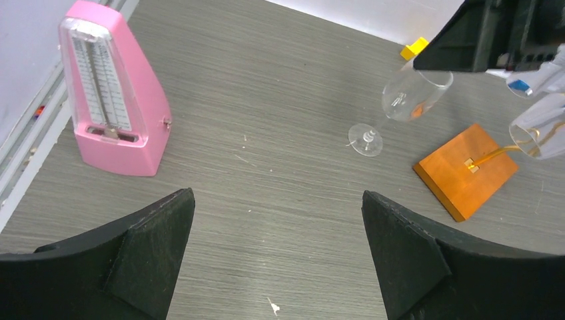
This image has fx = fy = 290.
Of the spot at pixel x=492, y=29 and the spot at pixel x=416, y=236, nearest the camera position is the spot at pixel x=416, y=236.
From where the picture was taken, the spot at pixel x=503, y=59 is about 24 cm away.
The spot at pixel x=418, y=297 appears at a camera distance of 9 cm.
Of the spot at pixel x=116, y=93 and the spot at pixel x=20, y=153, the one nearer the lens is the spot at pixel x=116, y=93.
